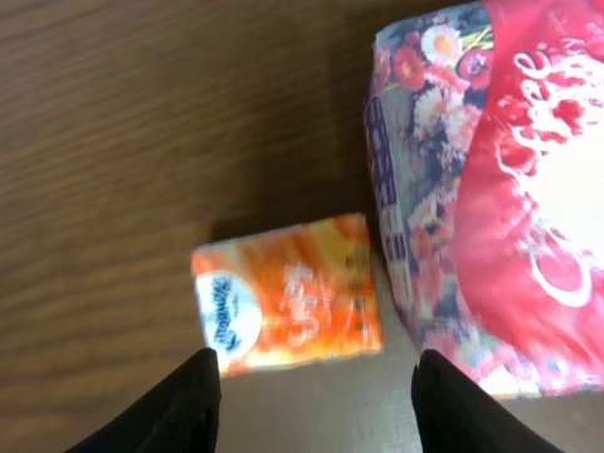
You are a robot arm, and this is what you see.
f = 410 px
<question>Is the spot at (x=521, y=194) further back in the scene than the spot at (x=13, y=361)?
[A] No
[B] Yes</question>
<answer>A</answer>
<question>Is the distance from the camera to the spot at (x=531, y=145) greater than the distance to the spot at (x=29, y=404)?
[A] No
[B] Yes</question>
<answer>A</answer>
<question>Tell me the distance from the camera to the spot at (x=257, y=156).
[A] 31.8 centimetres
[B] 19.7 centimetres</question>
<answer>B</answer>
<question>How much is the distance from the spot at (x=13, y=361) to the spot at (x=86, y=48)?
[A] 27.8 centimetres
[B] 16.5 centimetres
[C] 9.9 centimetres</question>
<answer>B</answer>
